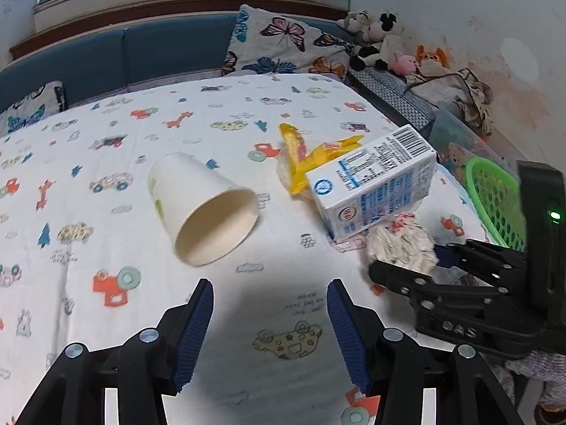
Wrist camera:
<question>To bring the paper cup at column 207, row 215 to the white cartoon-print cloth at column 47, row 244, should the robot move it toward the left or the right side of the image?
a: left b: right</question>
<answer>a</answer>
<question>Is the paper cup at column 207, row 215 narrow enough to fit between the fingers when they open to 5 inches?
a: No b: Yes</question>
<answer>b</answer>
